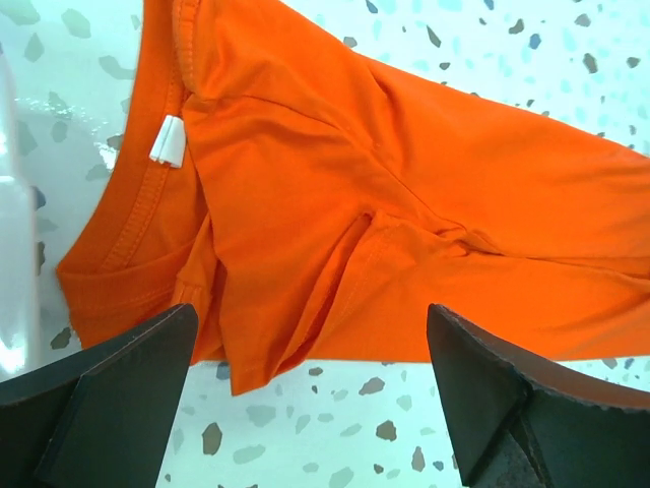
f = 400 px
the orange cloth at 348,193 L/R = right
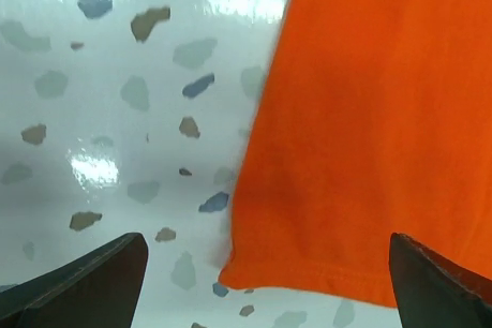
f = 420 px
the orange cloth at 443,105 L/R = right
